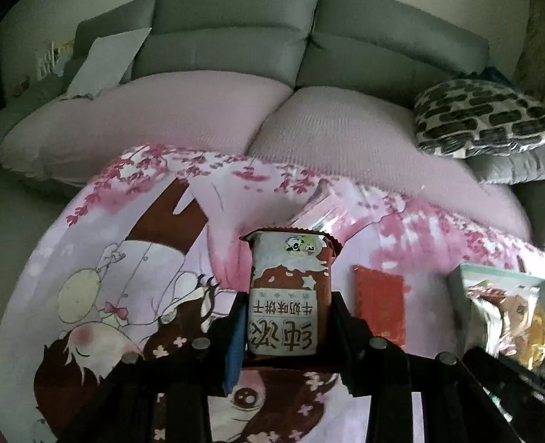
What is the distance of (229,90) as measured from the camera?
62.5 centimetres

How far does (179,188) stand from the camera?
29.7 cm

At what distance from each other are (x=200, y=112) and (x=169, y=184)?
0.988 feet

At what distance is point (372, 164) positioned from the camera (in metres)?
0.392

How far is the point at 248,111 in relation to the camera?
55.3 centimetres

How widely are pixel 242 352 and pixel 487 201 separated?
0.559 meters

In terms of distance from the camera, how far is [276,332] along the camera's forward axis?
9.9 centimetres

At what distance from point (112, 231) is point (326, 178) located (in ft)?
0.978

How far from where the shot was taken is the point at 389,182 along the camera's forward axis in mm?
369

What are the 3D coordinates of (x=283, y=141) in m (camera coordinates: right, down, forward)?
(0.019, -0.151, 0.435)

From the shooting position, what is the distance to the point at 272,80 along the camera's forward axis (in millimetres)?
763

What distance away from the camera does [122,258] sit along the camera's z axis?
21.6 centimetres

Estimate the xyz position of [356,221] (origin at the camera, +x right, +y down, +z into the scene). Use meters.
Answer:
(0.106, -0.001, 0.289)

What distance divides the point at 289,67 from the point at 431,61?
1.842ft

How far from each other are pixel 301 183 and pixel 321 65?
66.8 centimetres

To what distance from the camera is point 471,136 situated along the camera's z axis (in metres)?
0.362

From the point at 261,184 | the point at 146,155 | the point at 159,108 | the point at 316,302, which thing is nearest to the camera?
the point at 316,302

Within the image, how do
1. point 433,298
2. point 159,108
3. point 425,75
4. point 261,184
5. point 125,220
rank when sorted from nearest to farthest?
point 433,298, point 125,220, point 261,184, point 159,108, point 425,75

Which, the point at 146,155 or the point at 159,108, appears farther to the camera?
the point at 159,108

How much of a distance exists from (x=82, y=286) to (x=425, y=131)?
66.2 centimetres

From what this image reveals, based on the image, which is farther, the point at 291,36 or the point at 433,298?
the point at 291,36

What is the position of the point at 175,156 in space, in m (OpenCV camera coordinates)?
(-0.156, -0.105, 0.354)
